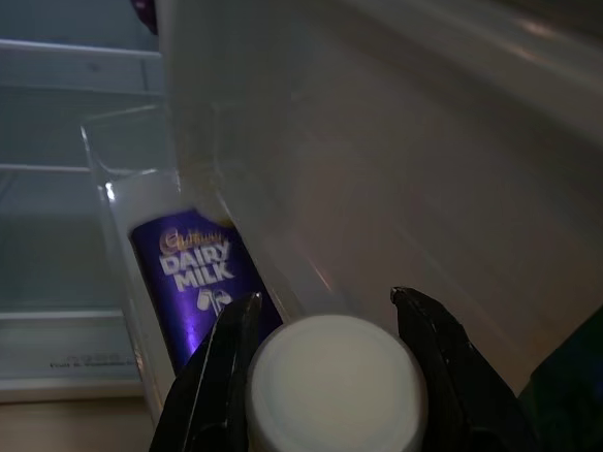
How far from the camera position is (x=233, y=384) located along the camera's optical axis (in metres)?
0.074

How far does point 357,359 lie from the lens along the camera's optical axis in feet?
0.274

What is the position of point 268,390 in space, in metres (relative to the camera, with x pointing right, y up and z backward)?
(-0.006, -0.031, -0.078)

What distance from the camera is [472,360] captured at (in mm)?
77

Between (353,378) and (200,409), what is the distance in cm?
2.9

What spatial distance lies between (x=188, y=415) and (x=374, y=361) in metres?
0.037

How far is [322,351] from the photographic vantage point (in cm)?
8.5

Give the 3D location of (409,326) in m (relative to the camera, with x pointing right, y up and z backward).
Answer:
(0.024, -0.023, -0.094)

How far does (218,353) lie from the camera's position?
79 mm

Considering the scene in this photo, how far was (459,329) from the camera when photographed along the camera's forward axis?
84 millimetres

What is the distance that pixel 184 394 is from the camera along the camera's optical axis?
0.071 meters

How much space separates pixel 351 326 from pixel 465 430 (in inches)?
1.17

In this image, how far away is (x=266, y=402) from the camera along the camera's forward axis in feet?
0.250

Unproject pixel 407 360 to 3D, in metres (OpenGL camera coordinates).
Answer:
(0.021, -0.027, -0.083)

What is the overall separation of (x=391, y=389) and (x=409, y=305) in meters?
0.023

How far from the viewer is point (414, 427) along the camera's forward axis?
0.242 feet
